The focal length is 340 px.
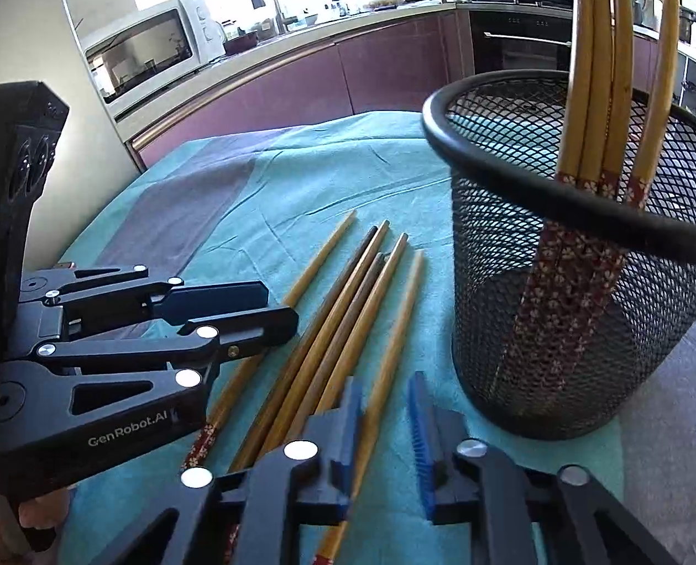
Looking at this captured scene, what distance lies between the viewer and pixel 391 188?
0.659 feet

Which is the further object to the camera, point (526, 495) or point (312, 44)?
point (312, 44)

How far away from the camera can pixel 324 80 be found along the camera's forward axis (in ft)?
2.925

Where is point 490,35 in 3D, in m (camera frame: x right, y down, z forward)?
(0.837, -1.586, 1.577)

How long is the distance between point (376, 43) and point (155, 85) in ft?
2.702

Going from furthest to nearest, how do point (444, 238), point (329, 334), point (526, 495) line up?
1. point (444, 238)
2. point (329, 334)
3. point (526, 495)

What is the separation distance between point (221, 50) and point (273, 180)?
0.849 meters

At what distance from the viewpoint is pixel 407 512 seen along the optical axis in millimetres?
88

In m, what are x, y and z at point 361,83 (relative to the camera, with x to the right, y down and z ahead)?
(0.032, -0.710, 1.059)

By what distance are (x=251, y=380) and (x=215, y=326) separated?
0.029m

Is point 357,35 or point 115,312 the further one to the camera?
point 357,35

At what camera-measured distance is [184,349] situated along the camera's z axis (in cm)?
9.7

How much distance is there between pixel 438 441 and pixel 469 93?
9.1 centimetres

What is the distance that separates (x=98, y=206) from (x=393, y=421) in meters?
0.537

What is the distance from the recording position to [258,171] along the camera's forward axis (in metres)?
0.260

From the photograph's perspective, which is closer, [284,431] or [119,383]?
[119,383]

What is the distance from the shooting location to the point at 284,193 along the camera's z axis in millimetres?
228

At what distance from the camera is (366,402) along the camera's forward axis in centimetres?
11.7

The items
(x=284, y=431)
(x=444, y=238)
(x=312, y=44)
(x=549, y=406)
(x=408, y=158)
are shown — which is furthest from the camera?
(x=312, y=44)

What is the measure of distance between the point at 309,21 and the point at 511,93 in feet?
5.887

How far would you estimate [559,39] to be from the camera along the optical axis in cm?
135.4

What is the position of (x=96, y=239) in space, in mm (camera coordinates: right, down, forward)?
(-278, -51, 295)

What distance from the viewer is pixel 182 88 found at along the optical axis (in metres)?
0.549
